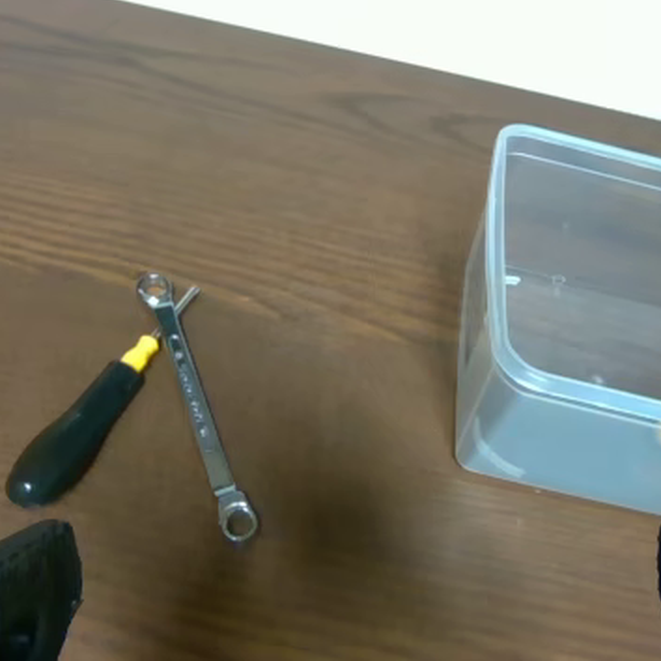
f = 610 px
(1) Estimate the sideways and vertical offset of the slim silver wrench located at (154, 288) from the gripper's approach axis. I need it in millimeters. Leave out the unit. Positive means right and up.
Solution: [-129, -65]
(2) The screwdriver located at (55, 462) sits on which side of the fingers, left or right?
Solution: left
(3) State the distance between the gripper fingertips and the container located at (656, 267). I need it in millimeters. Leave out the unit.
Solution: 362
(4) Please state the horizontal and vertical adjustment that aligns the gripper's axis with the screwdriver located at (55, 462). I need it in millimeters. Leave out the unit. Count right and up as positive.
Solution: [-139, -98]
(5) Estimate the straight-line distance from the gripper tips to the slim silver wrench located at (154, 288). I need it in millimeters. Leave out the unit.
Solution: 296
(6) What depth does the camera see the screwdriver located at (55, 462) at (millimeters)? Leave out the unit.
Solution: 265
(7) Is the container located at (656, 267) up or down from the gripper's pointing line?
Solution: down
